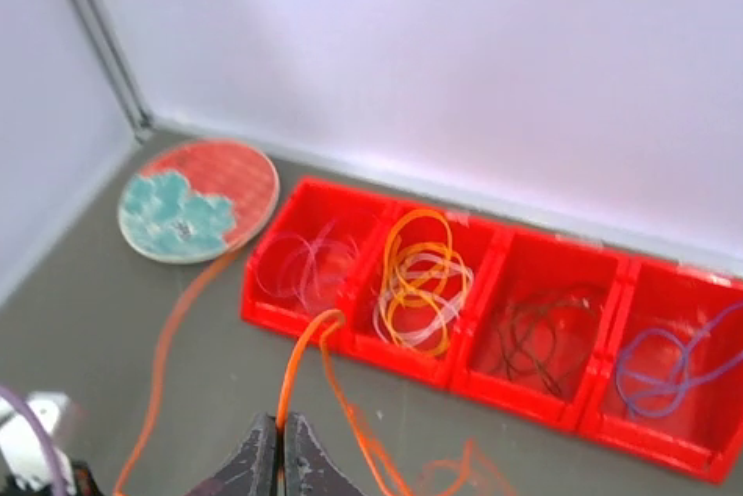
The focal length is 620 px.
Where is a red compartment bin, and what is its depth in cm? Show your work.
Location: (684, 323)
Endpoints: (656, 461), (714, 276)
Size in pixels = √((714 − 656)² + (461 − 276)²) = 194 px
Actual size ≈ 18.3 cm
Depth = focal length × actual size ÷ size in pixels = 620 × 18.3 ÷ 194 = 58.5 cm
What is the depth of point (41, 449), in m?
0.441
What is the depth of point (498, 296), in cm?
64.6
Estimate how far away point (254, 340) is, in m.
0.708
